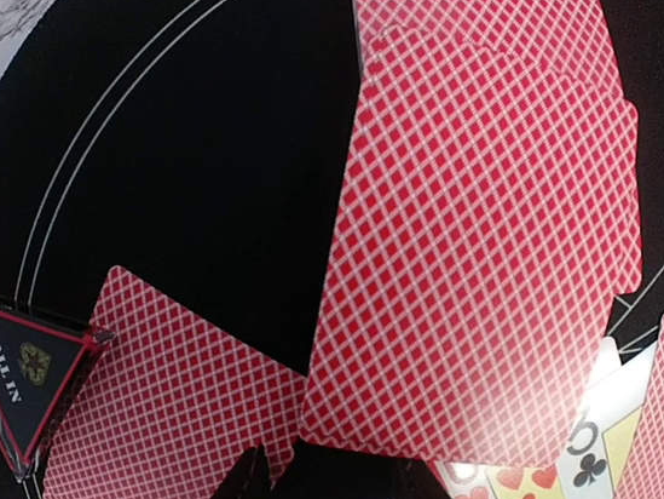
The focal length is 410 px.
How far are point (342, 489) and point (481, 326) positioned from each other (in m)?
0.06

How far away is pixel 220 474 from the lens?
95 millimetres

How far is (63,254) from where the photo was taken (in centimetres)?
9.6

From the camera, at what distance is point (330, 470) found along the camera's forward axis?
94mm

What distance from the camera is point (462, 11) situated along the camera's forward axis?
77 millimetres

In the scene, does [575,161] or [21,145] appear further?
[21,145]

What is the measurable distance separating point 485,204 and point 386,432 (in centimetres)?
5.1

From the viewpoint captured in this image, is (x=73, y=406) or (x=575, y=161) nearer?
(x=575, y=161)

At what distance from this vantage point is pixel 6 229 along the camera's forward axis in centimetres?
9.7

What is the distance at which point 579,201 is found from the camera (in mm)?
76

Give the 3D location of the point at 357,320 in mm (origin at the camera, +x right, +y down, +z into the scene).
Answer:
(5, 14, 79)

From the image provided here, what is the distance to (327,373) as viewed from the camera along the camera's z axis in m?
0.08

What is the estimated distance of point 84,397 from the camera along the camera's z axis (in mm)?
97

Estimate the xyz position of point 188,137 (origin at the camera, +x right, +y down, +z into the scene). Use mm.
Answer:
(-35, -28, 94)

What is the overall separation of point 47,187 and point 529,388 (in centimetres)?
13.4

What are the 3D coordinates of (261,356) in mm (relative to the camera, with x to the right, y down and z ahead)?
(-17, 25, 94)

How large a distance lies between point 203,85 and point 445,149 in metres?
0.06

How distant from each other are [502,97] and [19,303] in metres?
0.14

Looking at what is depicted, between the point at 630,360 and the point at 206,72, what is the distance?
138mm

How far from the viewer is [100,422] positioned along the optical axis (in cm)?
9.7
